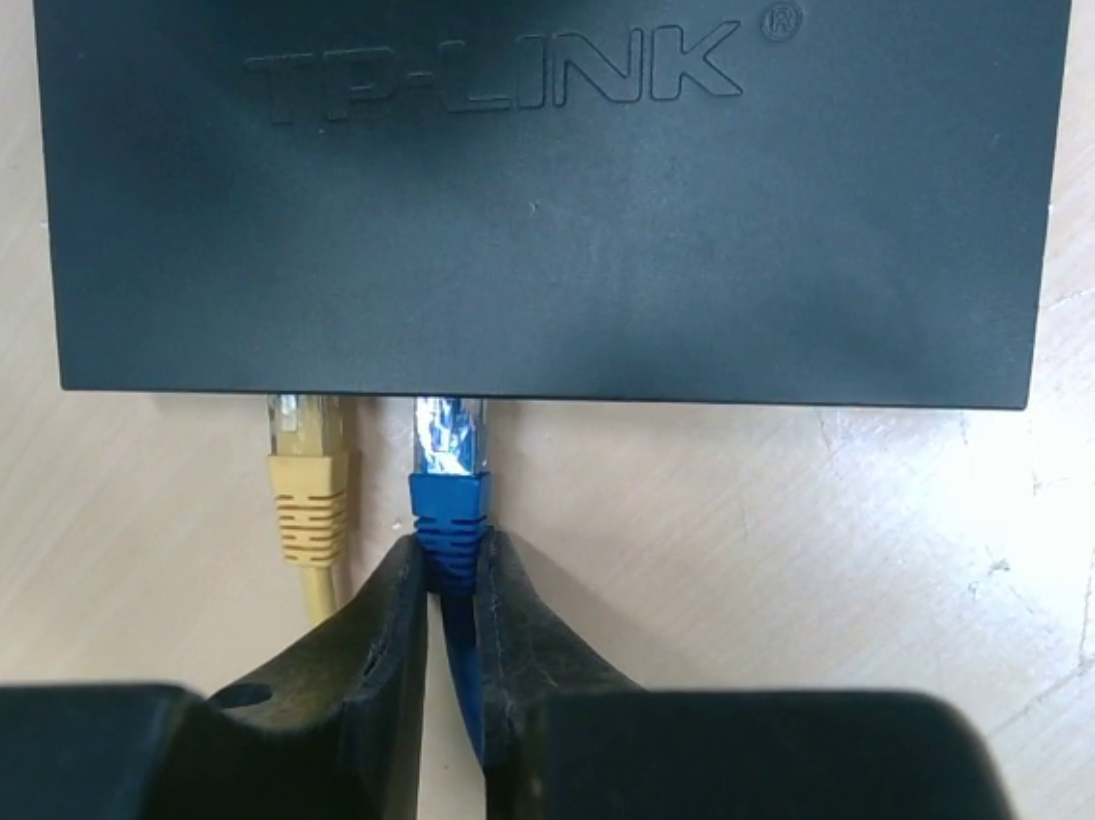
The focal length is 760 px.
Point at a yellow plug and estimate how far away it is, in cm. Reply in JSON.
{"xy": [306, 420], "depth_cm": 13.7}
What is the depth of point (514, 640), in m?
0.091
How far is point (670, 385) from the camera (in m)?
0.115
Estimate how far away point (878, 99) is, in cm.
10.3
